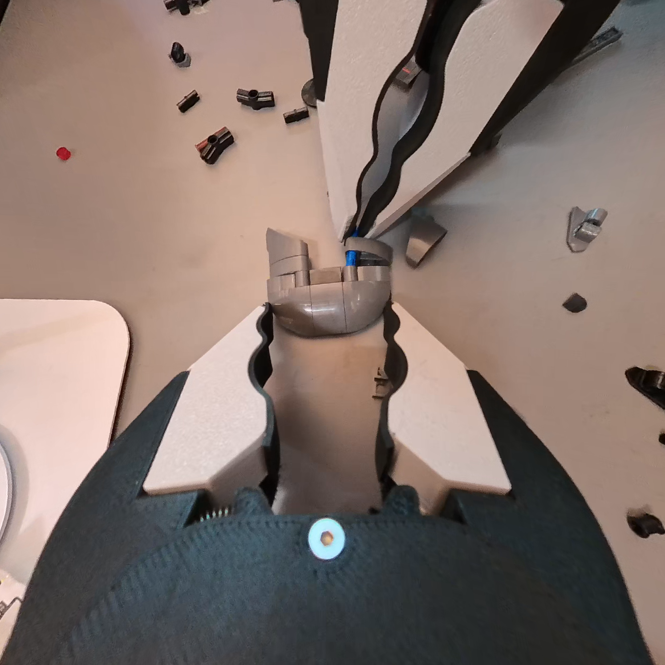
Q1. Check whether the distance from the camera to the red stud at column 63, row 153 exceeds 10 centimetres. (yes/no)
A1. yes

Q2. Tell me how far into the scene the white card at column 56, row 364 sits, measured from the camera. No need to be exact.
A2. 16 centimetres

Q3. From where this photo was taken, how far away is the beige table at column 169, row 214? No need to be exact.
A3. 18 centimetres

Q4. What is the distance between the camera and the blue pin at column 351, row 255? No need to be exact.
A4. 15 centimetres

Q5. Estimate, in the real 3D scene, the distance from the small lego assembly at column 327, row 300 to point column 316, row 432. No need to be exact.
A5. 6 centimetres

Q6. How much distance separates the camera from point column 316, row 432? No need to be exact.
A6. 14 centimetres

